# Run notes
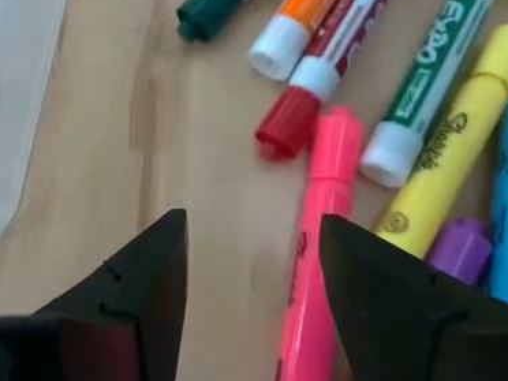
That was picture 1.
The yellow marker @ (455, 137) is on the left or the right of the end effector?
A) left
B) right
B
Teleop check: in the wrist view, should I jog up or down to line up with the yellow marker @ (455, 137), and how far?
0.007 meters up
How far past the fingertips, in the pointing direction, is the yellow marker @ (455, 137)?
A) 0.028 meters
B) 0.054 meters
B
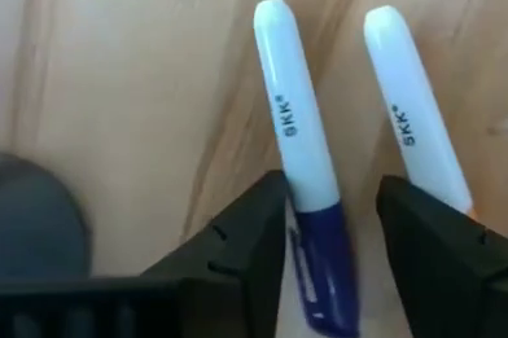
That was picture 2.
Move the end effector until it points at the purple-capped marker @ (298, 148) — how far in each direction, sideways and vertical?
0.010 meters to the left; 0.016 meters up
